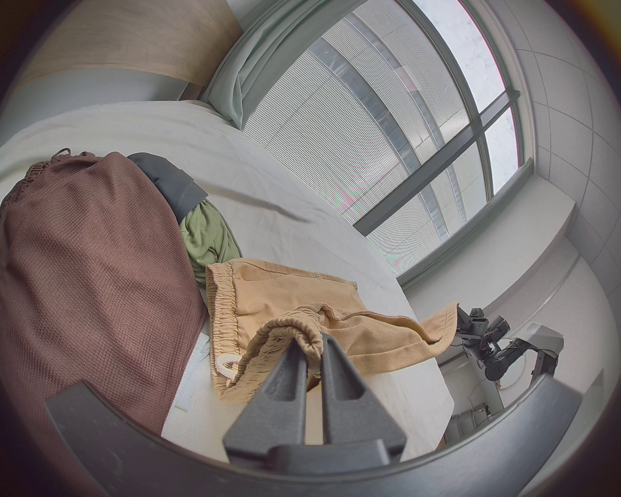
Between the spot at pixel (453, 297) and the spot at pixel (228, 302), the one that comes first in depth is the spot at pixel (228, 302).
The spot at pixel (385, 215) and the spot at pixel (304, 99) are 108.8 centimeters apart.
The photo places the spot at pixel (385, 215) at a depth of 137.5 centimeters.
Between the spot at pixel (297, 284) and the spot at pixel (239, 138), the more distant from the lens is the spot at pixel (239, 138).
